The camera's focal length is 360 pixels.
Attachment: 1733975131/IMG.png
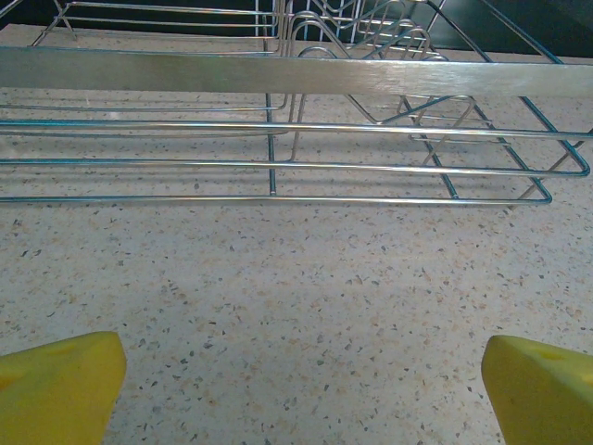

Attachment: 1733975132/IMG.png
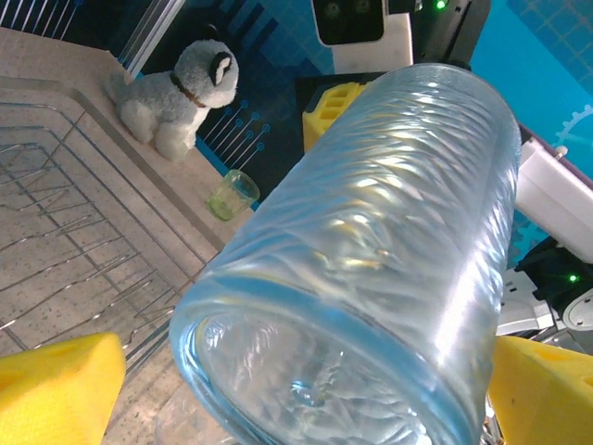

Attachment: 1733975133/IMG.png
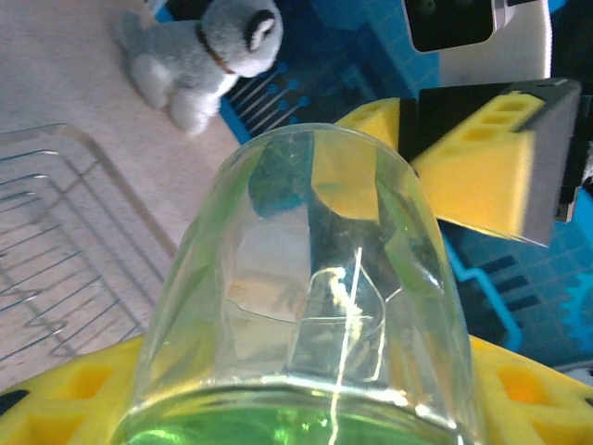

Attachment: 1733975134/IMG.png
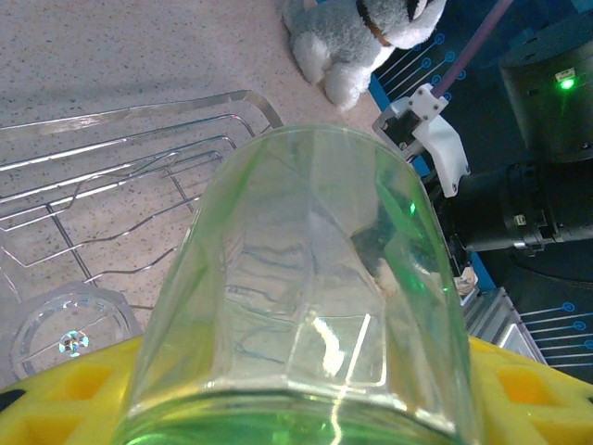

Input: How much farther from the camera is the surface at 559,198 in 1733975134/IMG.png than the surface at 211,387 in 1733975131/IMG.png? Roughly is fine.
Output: 54 mm
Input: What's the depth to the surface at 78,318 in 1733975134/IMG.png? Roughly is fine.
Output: 194 mm
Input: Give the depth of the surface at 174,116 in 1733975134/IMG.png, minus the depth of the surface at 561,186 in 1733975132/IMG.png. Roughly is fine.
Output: 81 mm
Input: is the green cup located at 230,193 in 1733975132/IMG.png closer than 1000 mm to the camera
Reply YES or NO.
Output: YES
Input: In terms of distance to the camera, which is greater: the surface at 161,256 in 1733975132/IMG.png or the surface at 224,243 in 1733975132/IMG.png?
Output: the surface at 224,243 in 1733975132/IMG.png
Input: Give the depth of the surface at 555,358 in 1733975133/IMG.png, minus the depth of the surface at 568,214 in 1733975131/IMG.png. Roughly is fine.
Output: 410 mm
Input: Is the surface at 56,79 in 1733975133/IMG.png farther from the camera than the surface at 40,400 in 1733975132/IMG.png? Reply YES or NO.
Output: YES
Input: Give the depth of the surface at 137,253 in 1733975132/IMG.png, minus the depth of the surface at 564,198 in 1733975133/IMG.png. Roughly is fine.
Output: 327 mm
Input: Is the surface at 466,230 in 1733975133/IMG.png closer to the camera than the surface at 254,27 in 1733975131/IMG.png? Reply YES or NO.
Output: NO
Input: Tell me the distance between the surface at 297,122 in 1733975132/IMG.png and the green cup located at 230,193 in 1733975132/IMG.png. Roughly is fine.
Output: 239 mm
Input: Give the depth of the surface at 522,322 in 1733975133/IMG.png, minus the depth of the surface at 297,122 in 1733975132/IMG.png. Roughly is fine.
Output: -120 mm
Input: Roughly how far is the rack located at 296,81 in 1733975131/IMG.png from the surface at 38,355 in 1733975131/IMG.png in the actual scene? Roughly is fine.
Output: 114 mm
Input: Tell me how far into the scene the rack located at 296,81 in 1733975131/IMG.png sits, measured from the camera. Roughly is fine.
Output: 135 mm
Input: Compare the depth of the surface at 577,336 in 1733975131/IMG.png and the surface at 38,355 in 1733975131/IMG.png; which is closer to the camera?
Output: the surface at 38,355 in 1733975131/IMG.png
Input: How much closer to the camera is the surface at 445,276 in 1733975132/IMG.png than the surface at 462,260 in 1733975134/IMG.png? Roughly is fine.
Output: 177 mm
